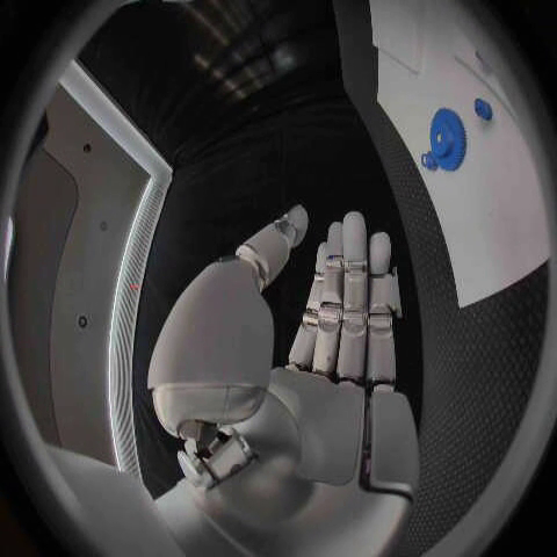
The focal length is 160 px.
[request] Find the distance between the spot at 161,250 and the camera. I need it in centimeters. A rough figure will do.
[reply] Approx. 117 cm
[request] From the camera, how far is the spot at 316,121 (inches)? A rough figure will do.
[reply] Approx. 30 in
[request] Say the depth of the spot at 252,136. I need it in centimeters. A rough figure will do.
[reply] Approx. 97 cm
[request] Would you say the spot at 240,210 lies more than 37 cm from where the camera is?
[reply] Yes
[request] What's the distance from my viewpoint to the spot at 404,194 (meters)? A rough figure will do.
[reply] Approx. 0.23 m
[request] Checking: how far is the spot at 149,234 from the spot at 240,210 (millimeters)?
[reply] Approx. 1261 mm
